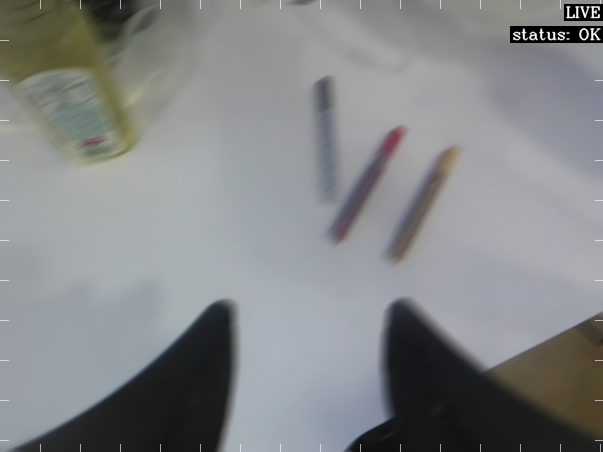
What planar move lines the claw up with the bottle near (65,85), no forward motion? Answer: Left 16.0 cm / up 3.9 cm
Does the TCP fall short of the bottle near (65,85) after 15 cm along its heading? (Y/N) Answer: Y
